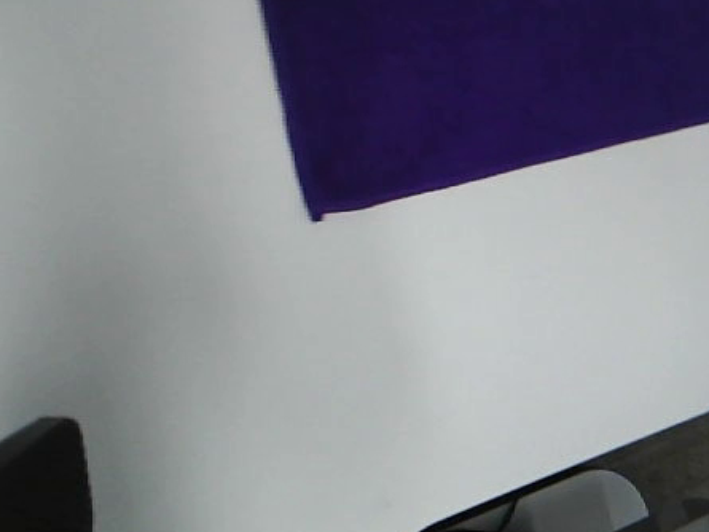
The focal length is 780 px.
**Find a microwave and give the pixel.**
No microwave visible.

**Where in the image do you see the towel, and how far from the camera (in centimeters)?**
(x=552, y=48), 35 cm

